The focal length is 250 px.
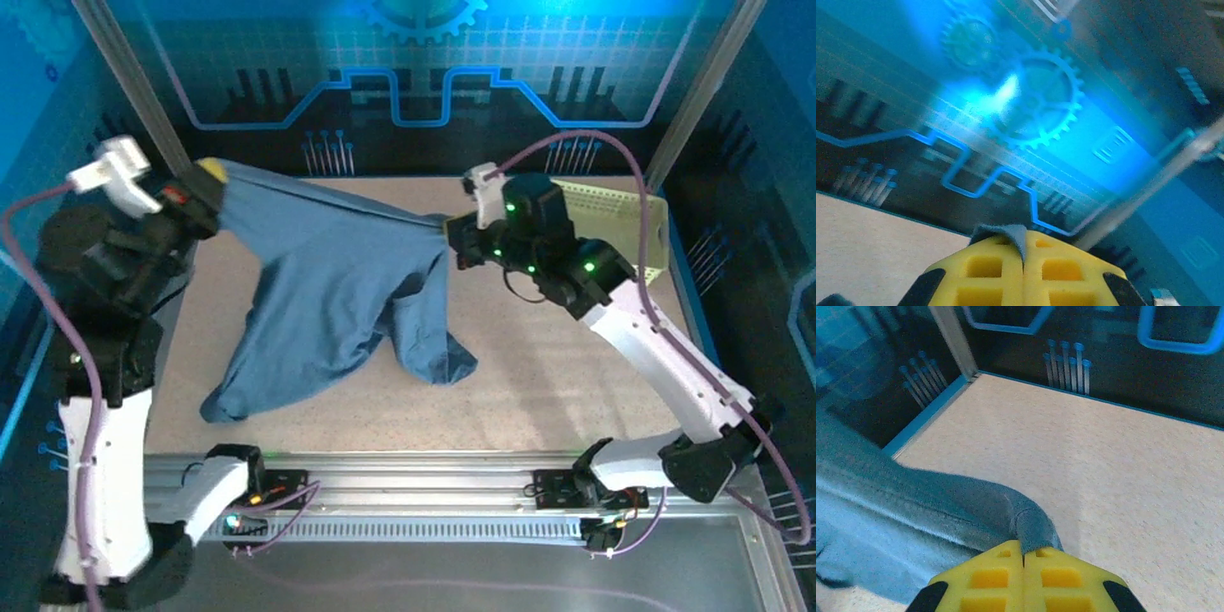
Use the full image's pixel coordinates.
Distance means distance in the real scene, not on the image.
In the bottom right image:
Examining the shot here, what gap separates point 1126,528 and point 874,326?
0.718 metres

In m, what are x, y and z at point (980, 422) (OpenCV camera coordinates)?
(-0.111, -0.107, 0.680)

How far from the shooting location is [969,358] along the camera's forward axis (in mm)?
824

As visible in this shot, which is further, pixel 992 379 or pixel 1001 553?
pixel 992 379

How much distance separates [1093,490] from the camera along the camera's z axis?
48.4cm

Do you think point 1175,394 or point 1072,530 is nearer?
point 1072,530

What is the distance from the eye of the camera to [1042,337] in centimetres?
60.4

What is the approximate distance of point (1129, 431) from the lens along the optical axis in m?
0.546

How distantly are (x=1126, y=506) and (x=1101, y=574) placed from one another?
1.391 feet

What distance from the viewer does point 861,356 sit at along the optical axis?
0.601 m

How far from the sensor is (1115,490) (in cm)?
47.4

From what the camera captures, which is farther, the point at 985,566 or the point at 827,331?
the point at 827,331

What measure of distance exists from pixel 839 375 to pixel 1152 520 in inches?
28.99

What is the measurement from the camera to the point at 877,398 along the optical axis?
0.666m

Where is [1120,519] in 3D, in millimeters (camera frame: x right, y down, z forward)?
(176, 103, 439)

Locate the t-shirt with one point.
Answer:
(943,497)

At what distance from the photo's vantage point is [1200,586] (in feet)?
1.174

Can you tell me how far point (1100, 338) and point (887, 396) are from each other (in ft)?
1.861
